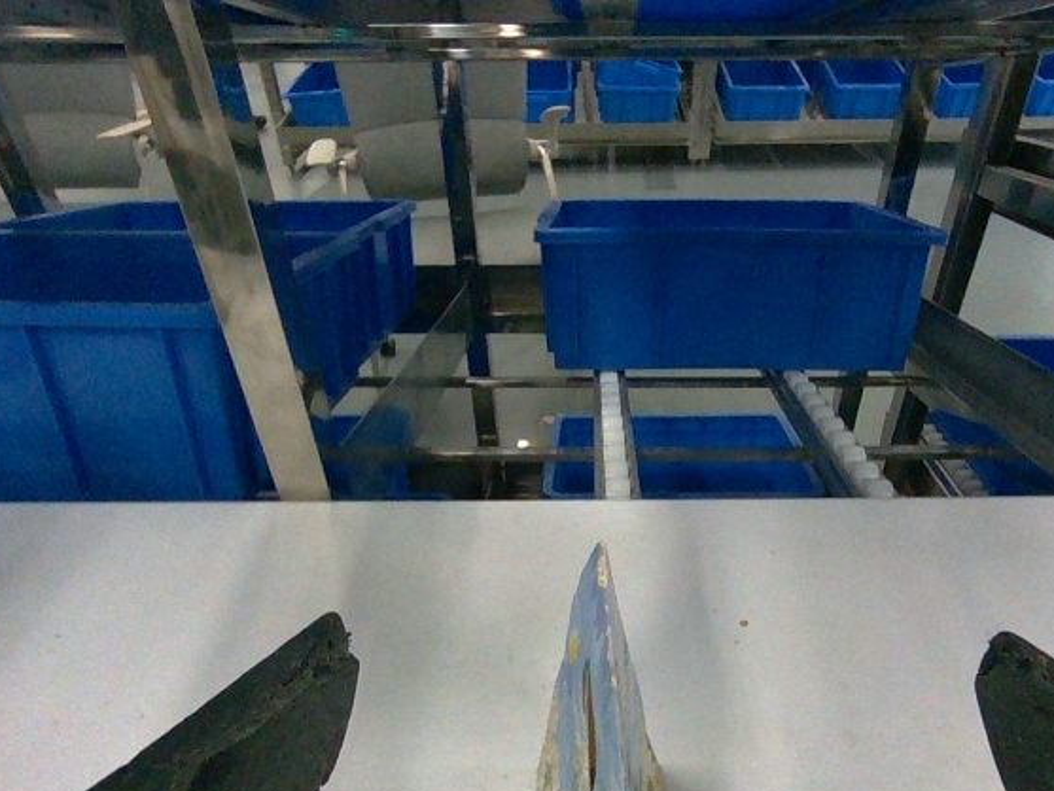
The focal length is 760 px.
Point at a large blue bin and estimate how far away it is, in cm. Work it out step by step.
Pixel: (655, 282)
Edges: (544, 283), (920, 283)
Size in the image = 920 - 544 = 376 px
True size: about 43.7 cm
Depth = focal length * true size / size in the image = 760 * 43.7 / 376 = 88.3 cm
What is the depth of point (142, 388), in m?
0.555
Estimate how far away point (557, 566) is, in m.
0.479
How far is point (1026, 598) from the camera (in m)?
0.455
